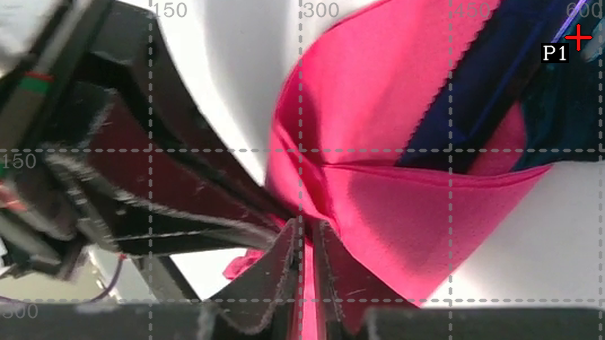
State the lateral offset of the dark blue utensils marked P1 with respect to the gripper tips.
56 millimeters to the right or so.

